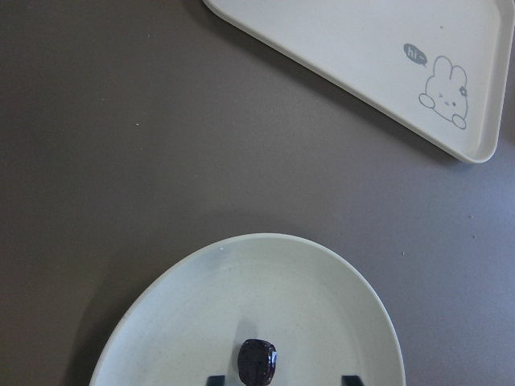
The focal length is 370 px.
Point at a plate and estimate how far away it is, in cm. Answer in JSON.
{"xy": [241, 273], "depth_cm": 24.3}
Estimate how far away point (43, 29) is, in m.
0.226
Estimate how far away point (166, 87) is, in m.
0.250
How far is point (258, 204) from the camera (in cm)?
26.1
